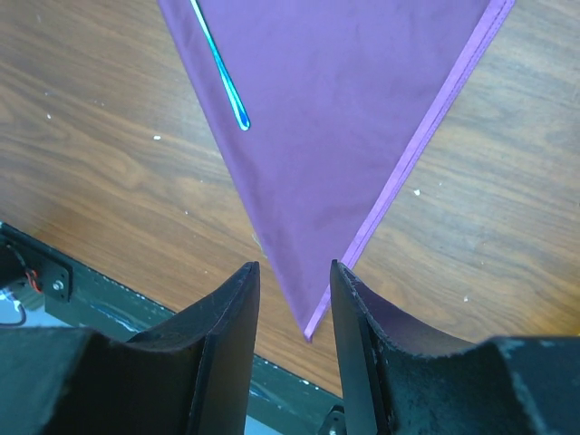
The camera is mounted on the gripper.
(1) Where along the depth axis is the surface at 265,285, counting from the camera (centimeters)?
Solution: Around 42.1cm.
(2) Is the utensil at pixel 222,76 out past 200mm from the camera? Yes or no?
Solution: Yes.
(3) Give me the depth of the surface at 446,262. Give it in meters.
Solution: Looks like 0.344m.
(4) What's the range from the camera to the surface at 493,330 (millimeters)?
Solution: 356mm or so.
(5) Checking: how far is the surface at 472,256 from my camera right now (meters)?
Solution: The camera is 0.334m from the surface at 472,256.
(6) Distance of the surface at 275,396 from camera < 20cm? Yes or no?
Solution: No.
